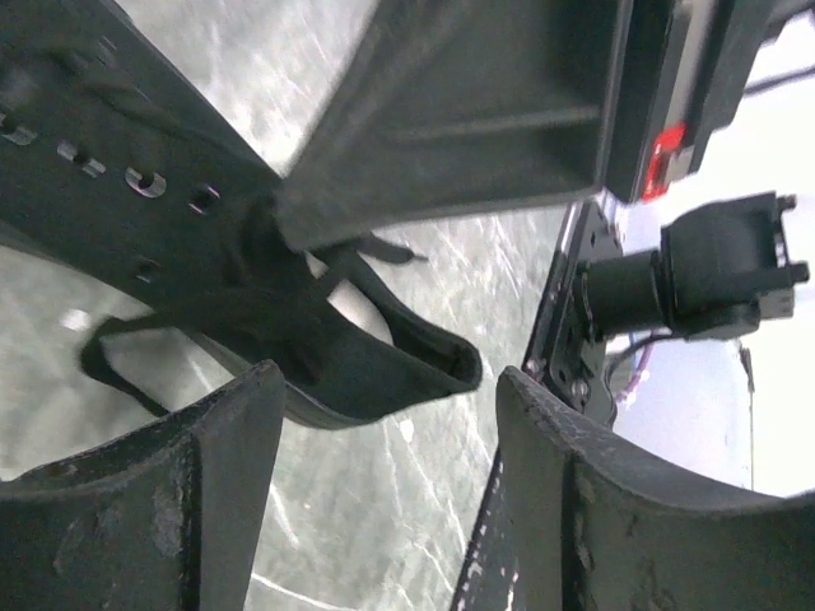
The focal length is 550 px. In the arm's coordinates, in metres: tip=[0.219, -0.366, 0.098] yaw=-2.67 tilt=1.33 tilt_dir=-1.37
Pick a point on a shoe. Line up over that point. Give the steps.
Shoe: at (64, 153)
Spot straight below the gripper: (220, 405)
Offset right in the image ≈ -0.076 m
Offset up in the image ≈ 0.053 m
Image right, in the arm's axes = (cos(yaw), sin(yaw)) = (cos(-2.67), sin(-2.67)) = (-0.891, -0.454)
Image up, in the arm's axes = (-sin(yaw), cos(yaw)) = (0.454, -0.891)
Move = offset right × image right + offset up × image up = -0.076 × (-0.891, -0.454) + 0.053 × (0.454, -0.891) = (0.092, -0.013) m
New position = tip + move = (0.219, -0.366) + (0.092, -0.013) = (0.311, -0.379) m
Distance to move = √(0.092² + (-0.013)²) = 0.093 m
Lined up already (within 0.02 m)? 0.093 ≥ 0.02, so no
